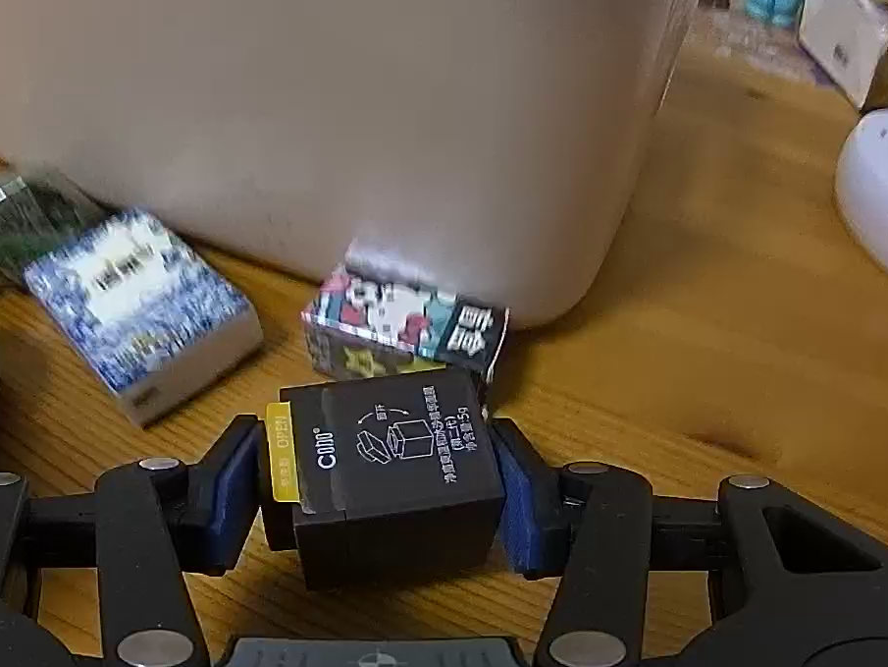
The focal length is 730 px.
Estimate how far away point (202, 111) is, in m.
0.190
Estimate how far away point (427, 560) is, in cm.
12.2
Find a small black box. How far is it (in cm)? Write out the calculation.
Location: (398, 475)
Opposite edges: (296, 492), (499, 466)
Apparent span = sqrt((499 - 296)**2 + (492 - 466)**2) = 205 px
Physical span ~ 3.3 cm
Depth = focal length * physical span / apparent span = 730 * 3.3 / 205 = 11.8 cm
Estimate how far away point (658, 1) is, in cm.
13.9
